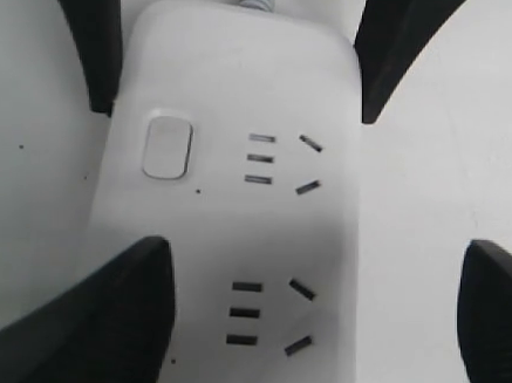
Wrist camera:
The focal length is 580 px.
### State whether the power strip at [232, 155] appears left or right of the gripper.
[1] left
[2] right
1

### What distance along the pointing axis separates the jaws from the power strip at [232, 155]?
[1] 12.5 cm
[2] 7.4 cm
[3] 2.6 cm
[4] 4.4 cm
4

